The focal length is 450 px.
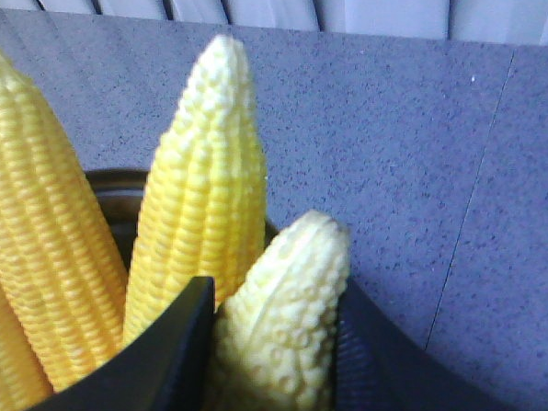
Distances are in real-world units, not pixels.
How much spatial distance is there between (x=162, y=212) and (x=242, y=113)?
0.127ft

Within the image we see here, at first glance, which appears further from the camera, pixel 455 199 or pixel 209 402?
pixel 455 199

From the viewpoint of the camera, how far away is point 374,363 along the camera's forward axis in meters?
0.078

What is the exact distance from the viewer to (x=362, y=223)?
333 mm

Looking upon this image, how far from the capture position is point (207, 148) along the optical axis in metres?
0.132

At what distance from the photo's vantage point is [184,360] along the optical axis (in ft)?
0.266

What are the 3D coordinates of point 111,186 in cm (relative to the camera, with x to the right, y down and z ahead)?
(-7.7, -0.9, 21.6)

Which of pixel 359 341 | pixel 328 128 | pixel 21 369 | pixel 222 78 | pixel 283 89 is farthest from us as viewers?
pixel 283 89

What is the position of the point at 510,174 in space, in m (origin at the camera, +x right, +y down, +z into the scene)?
(0.170, -0.023, 0.331)

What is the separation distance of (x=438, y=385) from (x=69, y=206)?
157mm

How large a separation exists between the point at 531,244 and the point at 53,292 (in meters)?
0.277

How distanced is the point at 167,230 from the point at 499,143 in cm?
29.7

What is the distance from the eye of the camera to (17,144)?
169 millimetres

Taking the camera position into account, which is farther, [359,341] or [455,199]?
[455,199]

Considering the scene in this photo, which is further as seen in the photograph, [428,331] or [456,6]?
[456,6]

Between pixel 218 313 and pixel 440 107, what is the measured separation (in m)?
0.338

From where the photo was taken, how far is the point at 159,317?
9.3 cm

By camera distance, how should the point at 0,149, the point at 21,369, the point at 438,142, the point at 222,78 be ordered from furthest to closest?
the point at 438,142
the point at 21,369
the point at 0,149
the point at 222,78

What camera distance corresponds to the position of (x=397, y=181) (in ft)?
1.146

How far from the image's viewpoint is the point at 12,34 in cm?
66.2

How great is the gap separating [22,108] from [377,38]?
0.376 m

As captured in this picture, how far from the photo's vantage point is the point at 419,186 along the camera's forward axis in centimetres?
34.2

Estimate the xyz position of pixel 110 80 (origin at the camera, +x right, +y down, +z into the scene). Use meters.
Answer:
(-0.189, -0.145, 0.529)
